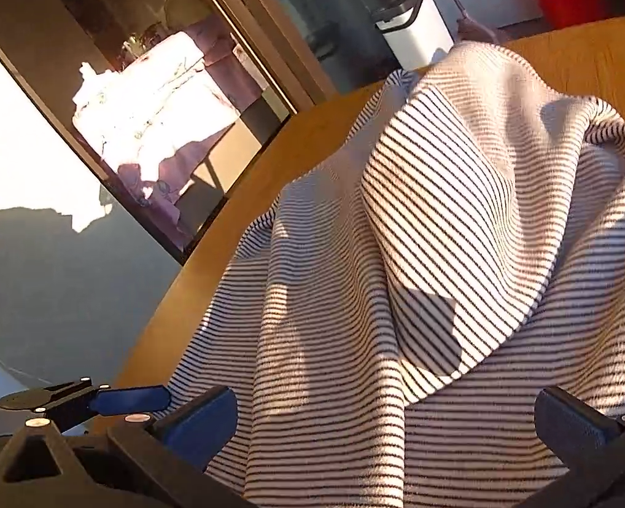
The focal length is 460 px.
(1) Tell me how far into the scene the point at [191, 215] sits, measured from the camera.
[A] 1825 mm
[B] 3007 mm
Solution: A
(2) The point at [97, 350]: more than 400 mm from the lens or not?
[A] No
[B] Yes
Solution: B
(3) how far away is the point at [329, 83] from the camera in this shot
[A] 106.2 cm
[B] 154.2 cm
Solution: B
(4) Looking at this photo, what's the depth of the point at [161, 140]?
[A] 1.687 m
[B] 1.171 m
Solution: A
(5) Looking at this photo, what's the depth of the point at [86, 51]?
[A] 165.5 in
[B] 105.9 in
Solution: B
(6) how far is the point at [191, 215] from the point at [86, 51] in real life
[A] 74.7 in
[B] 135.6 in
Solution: A
